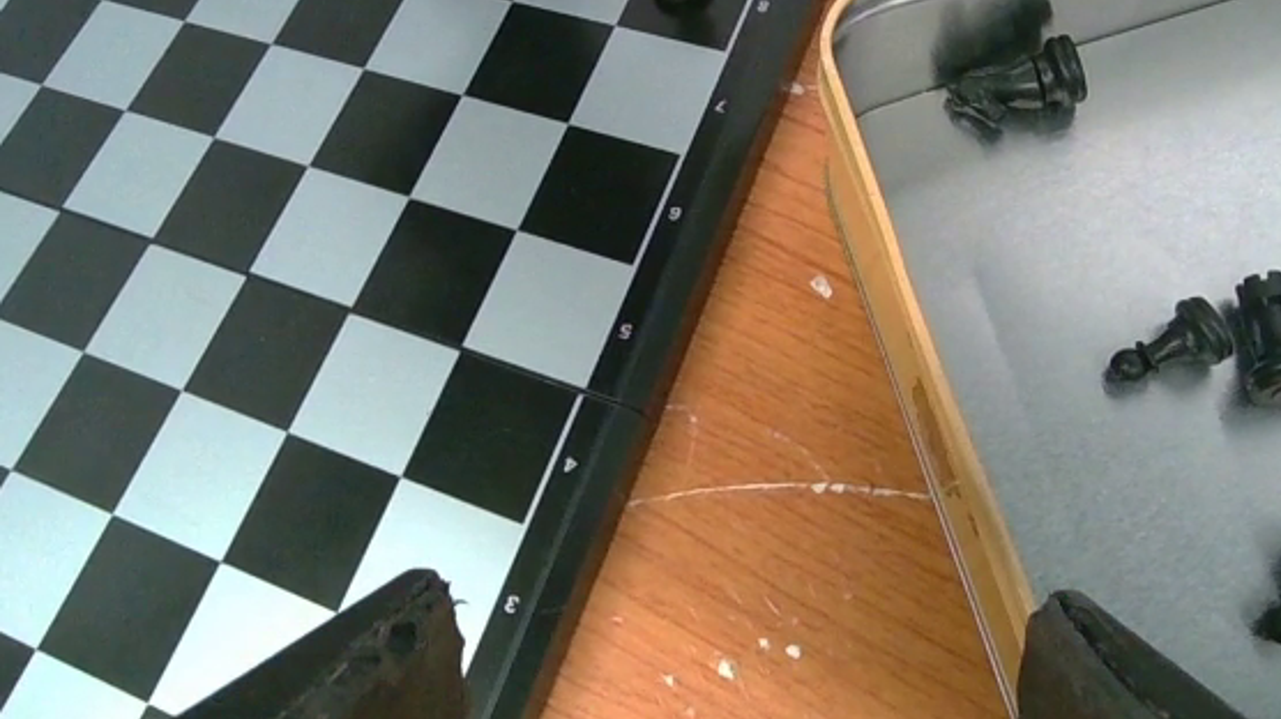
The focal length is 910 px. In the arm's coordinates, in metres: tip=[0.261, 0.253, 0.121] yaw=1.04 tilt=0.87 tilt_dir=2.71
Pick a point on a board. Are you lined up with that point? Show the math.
Board: pixel (349, 226)
Going straight down, the gripper lands at: (811, 648)
Offset right in the image ≈ -0.113 m
Offset up in the image ≈ 0.100 m
Image right, in the arm's axes = (cos(yaw), sin(yaw)) = (cos(1.04), sin(1.04)) = (0.506, 0.862)
Image up, in the arm's axes = (-sin(yaw), cos(yaw)) = (-0.862, 0.506)
Move = offset right × image right + offset up × image up = -0.113 × (0.506, 0.862) + 0.100 × (-0.862, 0.506) = (-0.143, -0.047) m
Target = tip + move = (0.261, 0.253) + (-0.143, -0.047) = (0.118, 0.206) m
Distance to move = √((-0.143)² + (-0.047)²) = 0.151 m
Lined up (within 0.02 m)? 0.151 ≥ 0.02, so no
